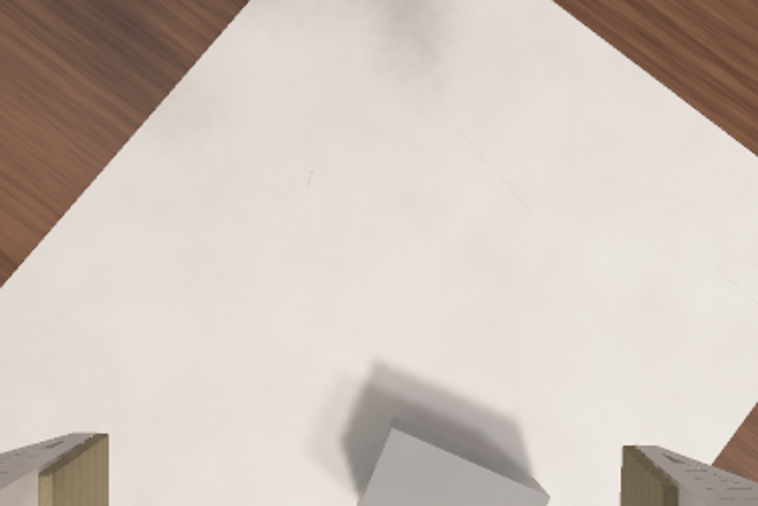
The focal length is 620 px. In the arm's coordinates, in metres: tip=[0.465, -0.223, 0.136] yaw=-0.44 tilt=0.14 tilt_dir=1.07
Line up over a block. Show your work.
Block: at (446, 490)
Going straight down, the gripper lands at: (382, 390)
Gap right in the picture ≈ 0.026 m
Gap up in the picture ≈ -0.034 m
Picture right, in the arm's axes = (cos(yaw), sin(yaw)) = (cos(-0.44), sin(-0.44)) = (0.905, -0.426)
Picture up, in the arm's axes = (-sin(yaw), cos(yaw)) = (0.426, 0.905)
Move = gap right × picture right + gap up × picture up = 0.026 × (0.905, -0.426) + (-0.034) × (0.426, 0.905) = (0.009, -0.042) m
New position = tip + move = (0.465, -0.223) + (0.009, -0.042) = (0.474, -0.265) m
Distance to move = √(0.009² + (-0.042)²) = 0.043 m
Lined up already (within 0.02 m)? 0.043 ≥ 0.02, so no
